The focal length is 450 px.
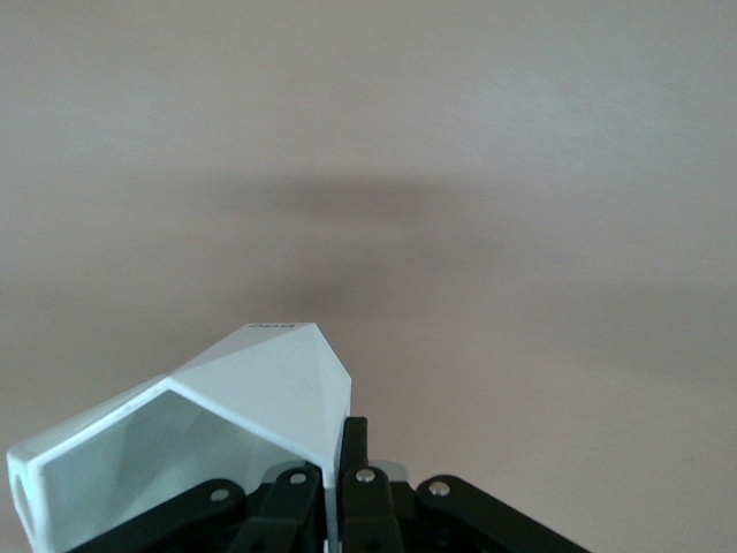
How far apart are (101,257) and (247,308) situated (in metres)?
0.163

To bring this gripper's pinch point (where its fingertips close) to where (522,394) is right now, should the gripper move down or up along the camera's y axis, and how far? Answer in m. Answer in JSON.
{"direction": "down", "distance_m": 0.043}

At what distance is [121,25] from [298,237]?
237mm

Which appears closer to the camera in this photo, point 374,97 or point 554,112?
point 554,112

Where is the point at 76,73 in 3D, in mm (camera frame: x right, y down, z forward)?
(-269, -187, 402)

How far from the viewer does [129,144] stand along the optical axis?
0.410m

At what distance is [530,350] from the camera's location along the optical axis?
381 millimetres

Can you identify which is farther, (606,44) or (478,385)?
(478,385)

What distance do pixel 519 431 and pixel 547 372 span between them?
6.4 cm

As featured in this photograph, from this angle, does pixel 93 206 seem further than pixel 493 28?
Yes

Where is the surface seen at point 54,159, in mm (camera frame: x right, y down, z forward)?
(-310, -116, 431)

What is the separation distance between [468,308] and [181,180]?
28.4 cm

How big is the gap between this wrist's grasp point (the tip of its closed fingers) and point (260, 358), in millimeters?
42

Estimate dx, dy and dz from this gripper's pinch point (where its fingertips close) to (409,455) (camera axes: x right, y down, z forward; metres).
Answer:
(0.048, 0.114, 0.271)

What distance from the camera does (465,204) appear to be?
1.183ft

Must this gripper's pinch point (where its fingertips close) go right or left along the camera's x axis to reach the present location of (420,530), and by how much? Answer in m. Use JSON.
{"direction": "right", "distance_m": 0.023}

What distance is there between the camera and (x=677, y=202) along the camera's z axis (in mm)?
327

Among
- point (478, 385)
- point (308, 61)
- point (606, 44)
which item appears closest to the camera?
point (606, 44)

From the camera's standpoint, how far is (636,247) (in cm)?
34.2

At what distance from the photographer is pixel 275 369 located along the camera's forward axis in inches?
6.30

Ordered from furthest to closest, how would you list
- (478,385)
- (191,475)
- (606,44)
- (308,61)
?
(478,385) > (308,61) > (606,44) > (191,475)

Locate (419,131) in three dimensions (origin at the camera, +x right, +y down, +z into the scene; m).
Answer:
(0.038, -0.116, 0.353)

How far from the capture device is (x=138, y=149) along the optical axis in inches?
16.12

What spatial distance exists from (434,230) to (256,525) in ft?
0.999

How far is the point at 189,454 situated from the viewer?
0.164 meters

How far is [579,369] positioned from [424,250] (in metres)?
0.166

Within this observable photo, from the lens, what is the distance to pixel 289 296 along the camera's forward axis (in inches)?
16.40
